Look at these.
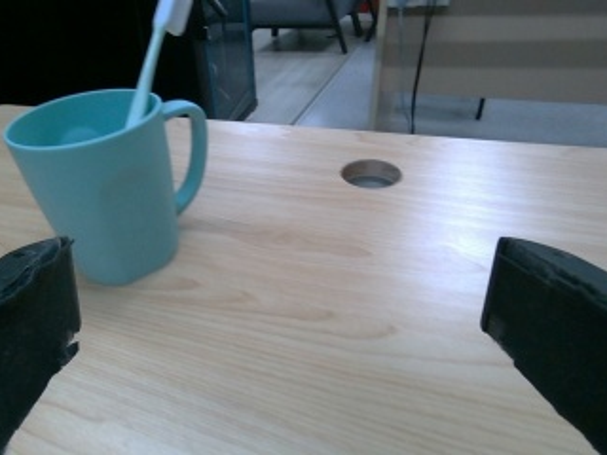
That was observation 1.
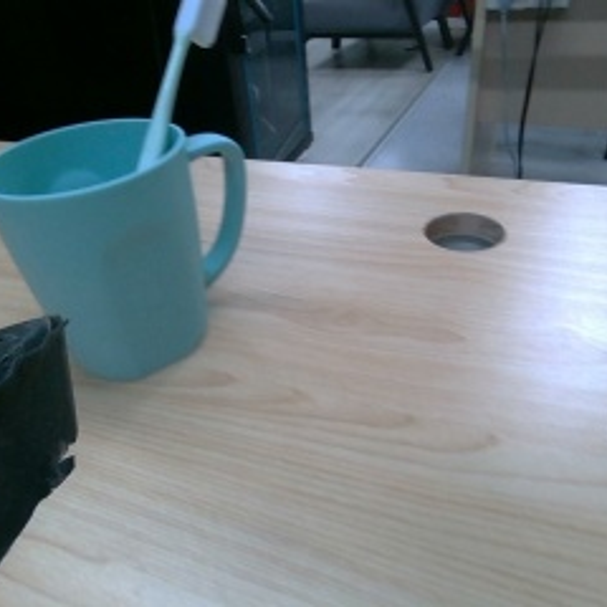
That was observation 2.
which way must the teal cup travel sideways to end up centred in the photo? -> right
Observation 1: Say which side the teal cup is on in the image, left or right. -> left
